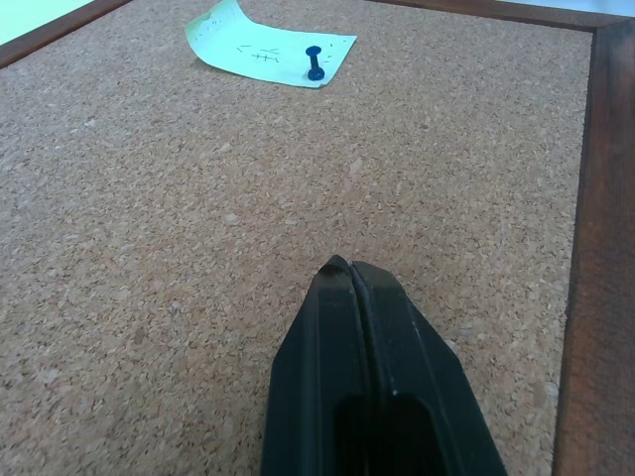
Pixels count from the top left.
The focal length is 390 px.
farther from lens, the dark pushpin at [315, 61] or the surface at [581, 225] ... The dark pushpin at [315, 61].
the surface at [183, 115] depth ... 16 centimeters.
the surface at [516, 443] distance to camera ... 8 centimeters.
lens-to-surface at [543, 190] distance ... 13 centimeters.
